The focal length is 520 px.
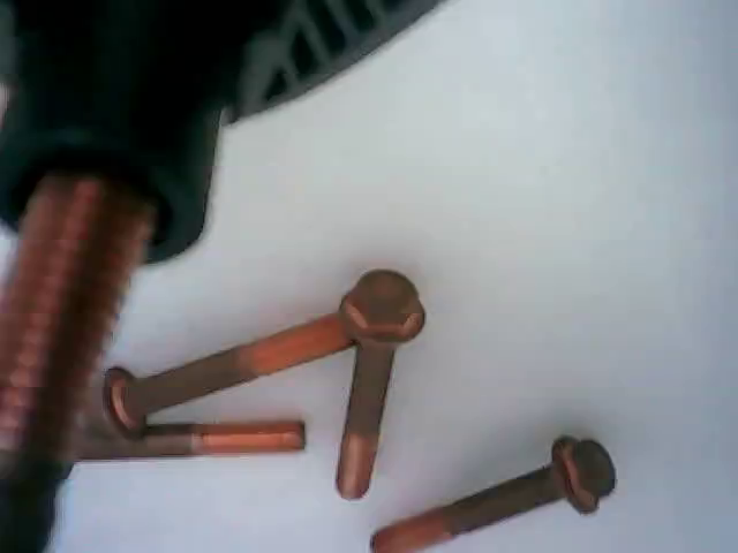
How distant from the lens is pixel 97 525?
20.2 cm

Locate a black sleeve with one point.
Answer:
(128, 138)

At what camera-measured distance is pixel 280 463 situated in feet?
0.706

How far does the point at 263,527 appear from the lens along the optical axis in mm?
212
